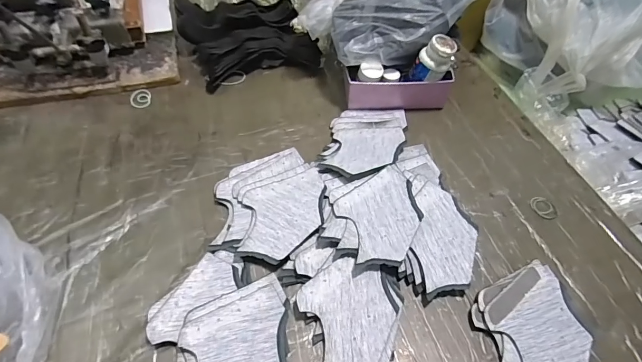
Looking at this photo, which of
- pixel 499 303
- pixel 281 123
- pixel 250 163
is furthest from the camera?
pixel 281 123

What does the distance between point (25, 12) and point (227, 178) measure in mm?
432

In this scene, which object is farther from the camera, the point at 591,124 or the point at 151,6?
the point at 151,6

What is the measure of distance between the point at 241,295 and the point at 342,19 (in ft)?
1.355

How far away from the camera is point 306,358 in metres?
0.383

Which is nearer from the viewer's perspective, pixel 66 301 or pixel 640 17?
pixel 66 301

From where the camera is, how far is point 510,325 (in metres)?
0.396

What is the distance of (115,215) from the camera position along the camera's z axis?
0.473m

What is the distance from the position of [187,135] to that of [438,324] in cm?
43.5

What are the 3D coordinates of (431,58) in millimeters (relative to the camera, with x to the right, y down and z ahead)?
(163, -180, 537)

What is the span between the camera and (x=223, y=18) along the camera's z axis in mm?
660

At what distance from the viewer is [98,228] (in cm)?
46.4

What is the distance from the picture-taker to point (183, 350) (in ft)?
1.231

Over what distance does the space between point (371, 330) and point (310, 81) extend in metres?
0.428

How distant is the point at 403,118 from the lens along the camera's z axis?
1.944ft

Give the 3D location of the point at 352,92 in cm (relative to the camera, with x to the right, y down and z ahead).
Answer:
(5.0, -13.9, 57.5)

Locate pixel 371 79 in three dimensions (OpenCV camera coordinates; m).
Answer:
(0.077, -0.157, 0.564)

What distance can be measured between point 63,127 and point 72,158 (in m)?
0.068

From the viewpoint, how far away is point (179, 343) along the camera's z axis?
37.3 cm

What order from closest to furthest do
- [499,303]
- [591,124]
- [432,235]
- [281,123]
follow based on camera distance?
[499,303]
[432,235]
[281,123]
[591,124]

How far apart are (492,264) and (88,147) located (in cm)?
57.9

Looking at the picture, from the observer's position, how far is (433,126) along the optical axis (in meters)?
0.588

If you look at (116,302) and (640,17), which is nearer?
(116,302)
